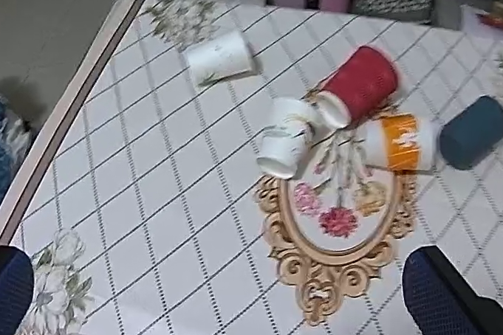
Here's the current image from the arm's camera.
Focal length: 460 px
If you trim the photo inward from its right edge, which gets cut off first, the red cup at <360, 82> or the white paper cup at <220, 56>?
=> The red cup
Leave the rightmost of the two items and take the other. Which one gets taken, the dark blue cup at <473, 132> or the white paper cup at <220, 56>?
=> The white paper cup
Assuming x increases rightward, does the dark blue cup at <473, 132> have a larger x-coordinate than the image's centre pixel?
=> Yes
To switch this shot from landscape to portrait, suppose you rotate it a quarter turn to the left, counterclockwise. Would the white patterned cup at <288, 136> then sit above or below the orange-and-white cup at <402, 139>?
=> Below
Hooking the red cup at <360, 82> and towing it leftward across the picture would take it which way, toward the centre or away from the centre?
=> Toward the centre
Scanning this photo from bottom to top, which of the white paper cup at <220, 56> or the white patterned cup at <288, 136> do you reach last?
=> The white paper cup
